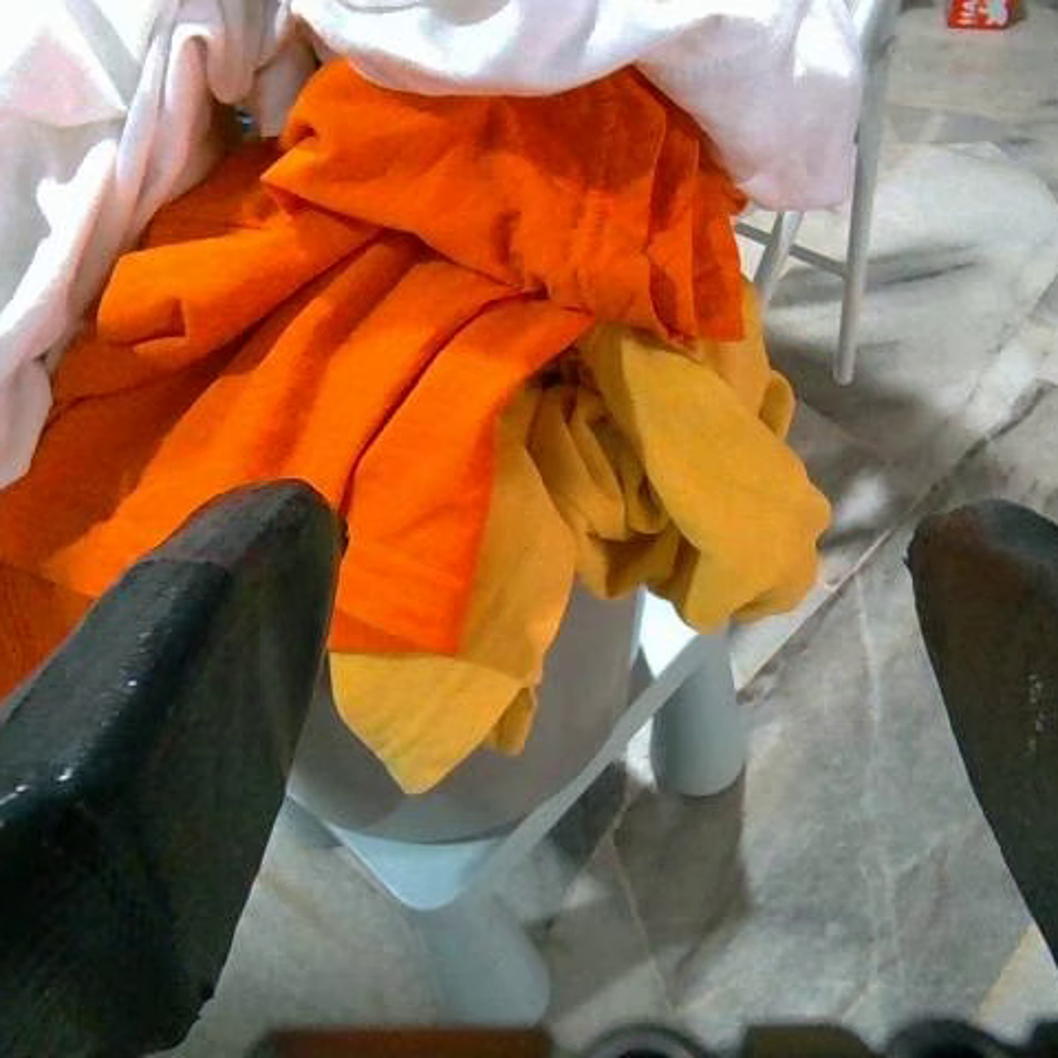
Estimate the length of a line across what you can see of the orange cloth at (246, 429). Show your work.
True size ≈ 12.6 cm
Edges: (103, 300), (462, 623)
Apparent size = √((462 - 103)² + (623 - 300)²) = 483 px
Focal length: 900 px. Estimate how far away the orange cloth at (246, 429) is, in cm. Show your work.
Distance from the camera = focal length × true size / apparent size = 900 × 12.6 / 483 = 23.5 cm
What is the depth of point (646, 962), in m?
0.737
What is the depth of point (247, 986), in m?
0.738
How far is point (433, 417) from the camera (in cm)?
22.5
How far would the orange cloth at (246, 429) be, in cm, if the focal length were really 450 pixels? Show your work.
Distance from the camera = focal length × true size / apparent size = 450 × 12.6 / 483 = 11.7 cm
